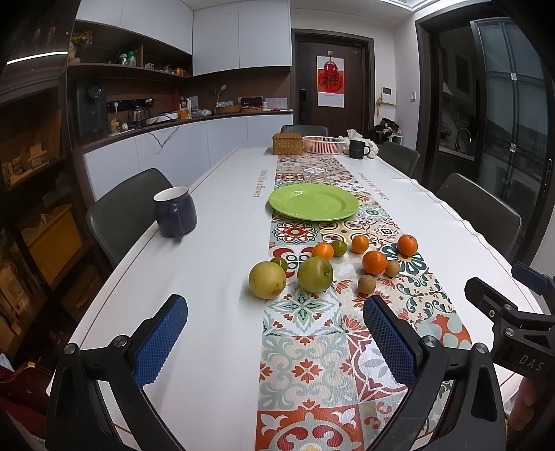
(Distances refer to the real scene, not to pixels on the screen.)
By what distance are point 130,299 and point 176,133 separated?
1.45 meters

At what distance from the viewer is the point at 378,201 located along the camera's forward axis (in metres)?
0.54

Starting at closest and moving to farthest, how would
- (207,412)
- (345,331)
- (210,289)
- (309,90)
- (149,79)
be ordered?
(207,412) → (345,331) → (210,289) → (149,79) → (309,90)

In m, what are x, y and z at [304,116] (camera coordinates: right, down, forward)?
(0.340, -1.406, 2.218)

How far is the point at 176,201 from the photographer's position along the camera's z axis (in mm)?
371

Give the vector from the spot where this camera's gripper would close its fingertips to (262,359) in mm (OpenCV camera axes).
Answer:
(-13, 97, 70)

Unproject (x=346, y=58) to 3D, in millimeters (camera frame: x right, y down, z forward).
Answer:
(837, -2096, 1765)

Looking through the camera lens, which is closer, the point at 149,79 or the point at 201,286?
the point at 201,286

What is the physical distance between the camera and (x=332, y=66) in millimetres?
1844

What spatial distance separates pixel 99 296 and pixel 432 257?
60.2 centimetres

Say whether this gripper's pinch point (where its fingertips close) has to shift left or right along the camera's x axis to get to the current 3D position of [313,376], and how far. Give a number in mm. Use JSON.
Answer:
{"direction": "right", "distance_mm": 39}

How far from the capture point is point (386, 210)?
0.49m

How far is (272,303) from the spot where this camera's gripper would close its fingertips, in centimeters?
14.8

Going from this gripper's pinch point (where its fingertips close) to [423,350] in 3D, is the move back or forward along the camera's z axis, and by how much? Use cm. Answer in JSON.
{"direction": "back", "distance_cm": 7.2}

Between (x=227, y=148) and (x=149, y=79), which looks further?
(x=227, y=148)

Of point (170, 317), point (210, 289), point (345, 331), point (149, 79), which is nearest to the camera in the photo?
point (170, 317)

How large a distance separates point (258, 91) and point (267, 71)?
24.6 centimetres

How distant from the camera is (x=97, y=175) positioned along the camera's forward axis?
2.210ft

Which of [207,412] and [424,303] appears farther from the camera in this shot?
[424,303]

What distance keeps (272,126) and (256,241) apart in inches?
73.22

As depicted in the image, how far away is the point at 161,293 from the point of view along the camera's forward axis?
0.28 metres

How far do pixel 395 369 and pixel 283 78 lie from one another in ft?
8.15

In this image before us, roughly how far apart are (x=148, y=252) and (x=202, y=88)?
233.9cm

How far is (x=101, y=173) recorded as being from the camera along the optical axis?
27.63 inches

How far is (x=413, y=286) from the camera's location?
0.27 m

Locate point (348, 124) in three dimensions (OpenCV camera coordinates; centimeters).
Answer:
(88.9, -134.9, 223.1)

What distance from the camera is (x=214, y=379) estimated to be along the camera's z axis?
0.18m
